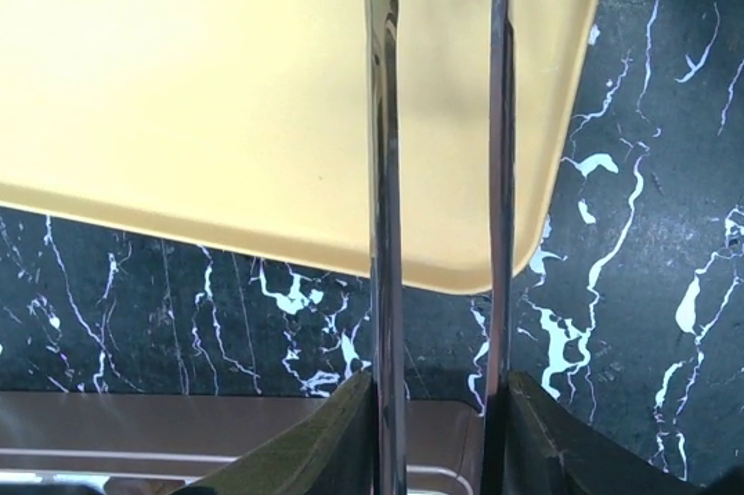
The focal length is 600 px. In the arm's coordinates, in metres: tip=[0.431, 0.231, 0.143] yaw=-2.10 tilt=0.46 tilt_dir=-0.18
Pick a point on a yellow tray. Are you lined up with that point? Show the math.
Yellow tray: pixel (130, 96)
Going straight down, the gripper lands at: (485, 227)
Error right in the image ≈ -0.150 m
Error up in the image ≈ 0.051 m
Image right, in the arm's axes = (cos(yaw), sin(yaw)) = (cos(-2.10), sin(-2.10)) = (-0.505, -0.863)
Image up, in the arm's axes = (-sin(yaw), cos(yaw)) = (0.863, -0.505)
Move = error right · image right + error up · image up = -0.150 · (-0.505, -0.863) + 0.051 · (0.863, -0.505) = (0.120, 0.104) m
Goal = tip + move = (0.431, 0.231) + (0.120, 0.104) = (0.551, 0.335) m
Distance to move = √(0.120² + 0.104²) = 0.159 m
Lined up (within 0.02 m)? 0.159 ≥ 0.02, so no
